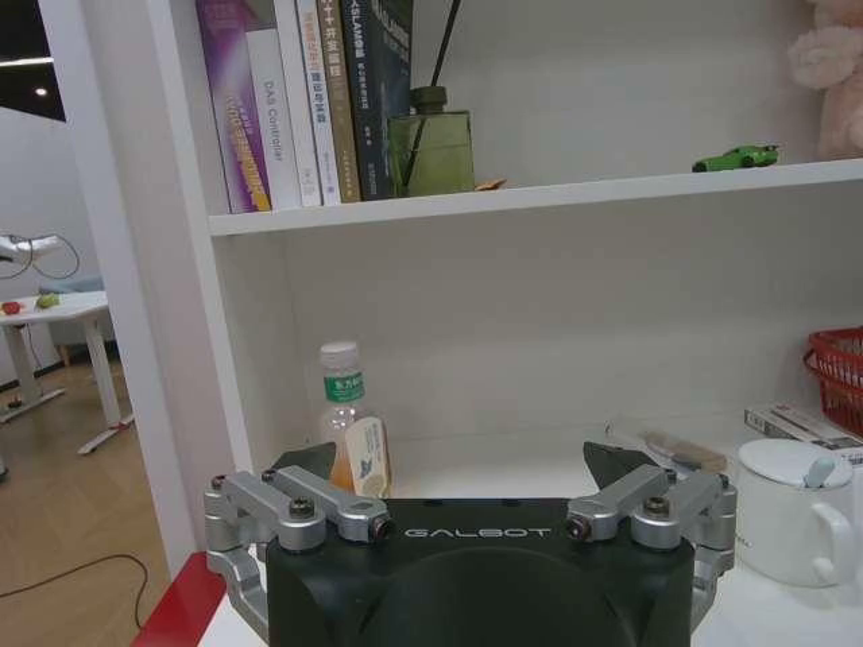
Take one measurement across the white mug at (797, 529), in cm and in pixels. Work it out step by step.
Actual span ≈ 12.4 cm
Edge pixels: (789, 439), (803, 587)
Apparent span = √((803 - 789)² + (587 - 439)²) = 149 px
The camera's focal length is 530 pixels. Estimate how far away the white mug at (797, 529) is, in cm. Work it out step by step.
Distance from the camera = focal length × actual span / apparent span = 530 × 12.4 / 149 = 44.1 cm
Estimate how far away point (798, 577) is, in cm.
43.8
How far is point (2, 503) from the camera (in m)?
2.294
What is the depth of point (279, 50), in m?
0.504
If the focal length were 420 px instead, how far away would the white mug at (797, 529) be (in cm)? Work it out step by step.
Distance from the camera = focal length × actual span / apparent span = 420 × 12.4 / 149 = 35.0 cm
